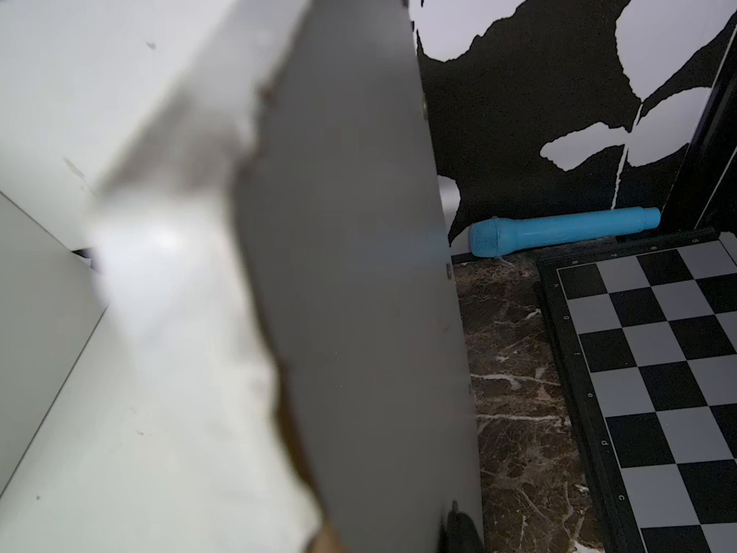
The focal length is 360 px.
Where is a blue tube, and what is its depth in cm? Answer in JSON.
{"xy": [498, 237], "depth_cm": 45.5}
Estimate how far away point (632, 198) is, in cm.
45.4
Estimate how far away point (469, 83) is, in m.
0.35
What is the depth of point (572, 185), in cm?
43.9
